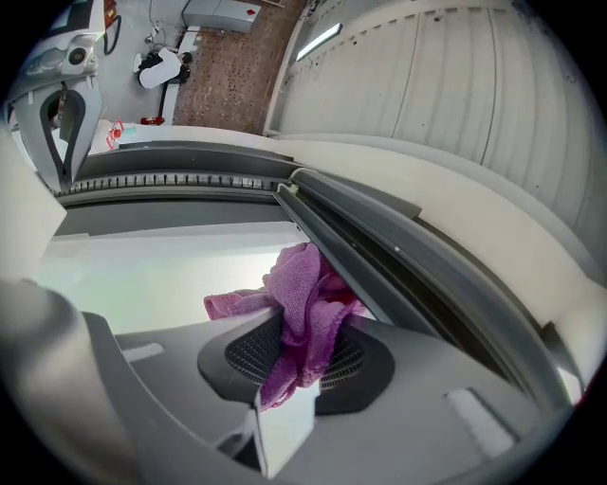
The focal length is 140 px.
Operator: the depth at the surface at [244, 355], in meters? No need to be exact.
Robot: Estimated at 0.06 m.
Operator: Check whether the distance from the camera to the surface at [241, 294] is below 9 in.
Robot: Yes
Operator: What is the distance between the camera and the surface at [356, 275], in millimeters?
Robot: 100 mm.
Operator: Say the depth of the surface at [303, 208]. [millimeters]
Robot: Around 155 mm.
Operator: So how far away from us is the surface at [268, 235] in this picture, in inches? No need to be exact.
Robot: The depth is 9 in.
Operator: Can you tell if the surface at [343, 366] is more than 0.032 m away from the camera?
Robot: Yes
